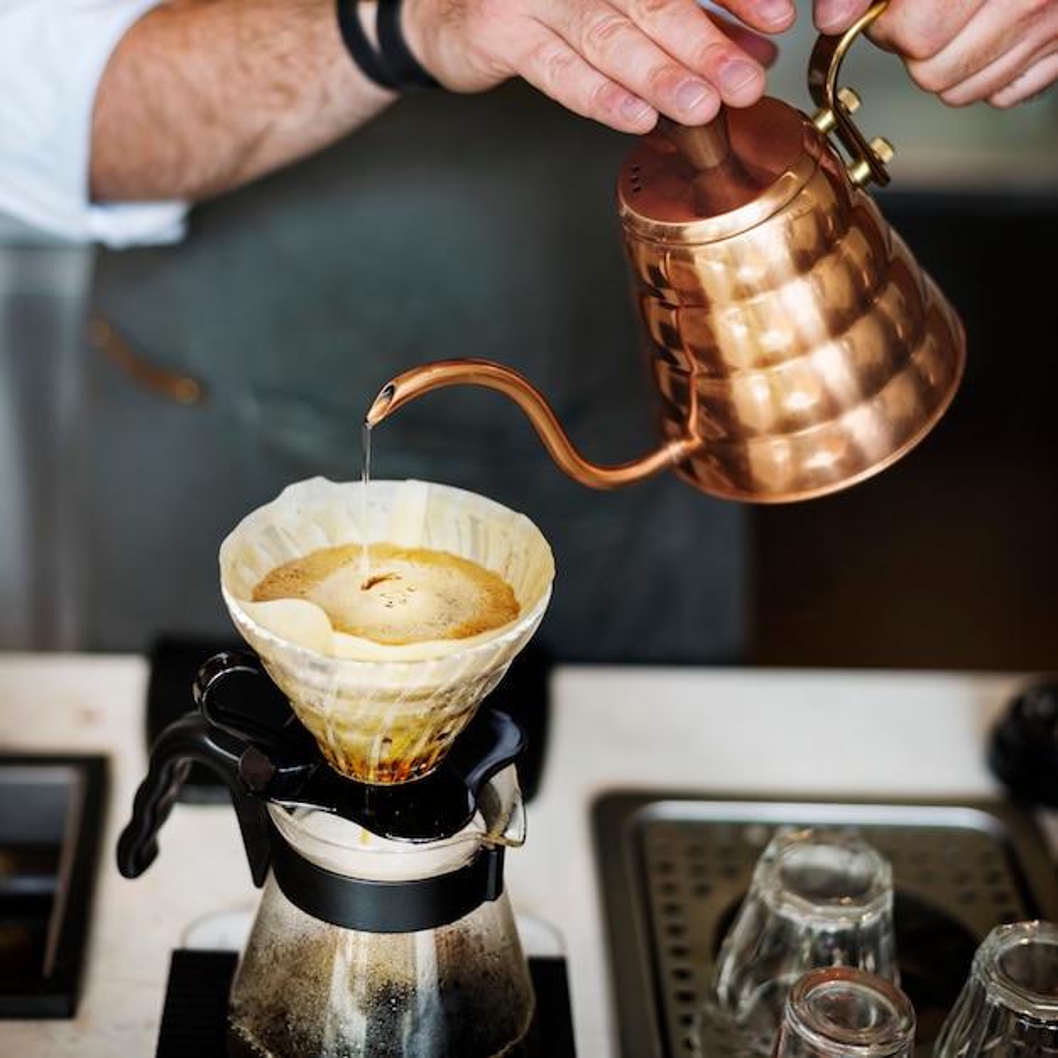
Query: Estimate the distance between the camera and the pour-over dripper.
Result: 78.7 centimetres.
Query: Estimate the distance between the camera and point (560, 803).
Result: 111.0 centimetres.
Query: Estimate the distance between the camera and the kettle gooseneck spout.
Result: 88.5 centimetres.
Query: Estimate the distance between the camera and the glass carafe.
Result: 85.6 centimetres.
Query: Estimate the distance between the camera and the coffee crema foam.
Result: 84.2 centimetres.
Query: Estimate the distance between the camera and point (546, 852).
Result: 107.4 centimetres.
